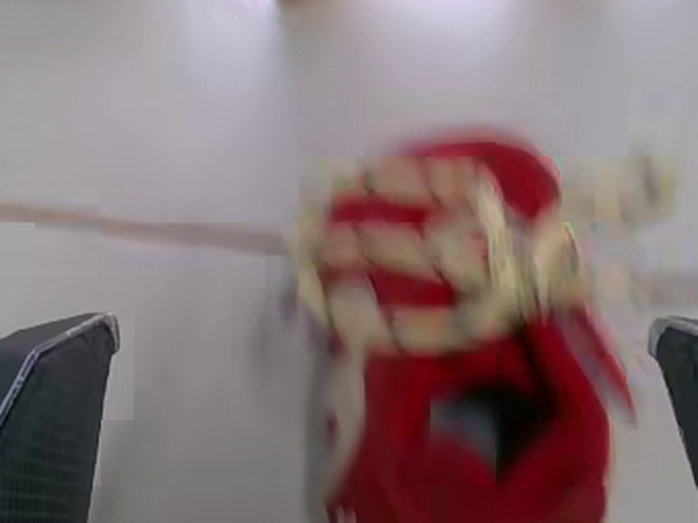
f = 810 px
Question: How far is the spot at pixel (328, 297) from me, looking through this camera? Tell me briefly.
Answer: Somewhere near 17.9 cm.

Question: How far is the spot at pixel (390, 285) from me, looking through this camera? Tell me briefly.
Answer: Somewhere near 18.0 cm.

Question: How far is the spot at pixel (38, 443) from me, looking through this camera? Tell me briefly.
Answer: Somewhere near 7.3 cm.

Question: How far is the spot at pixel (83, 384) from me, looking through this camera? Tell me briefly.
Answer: Somewhere near 8.8 cm.

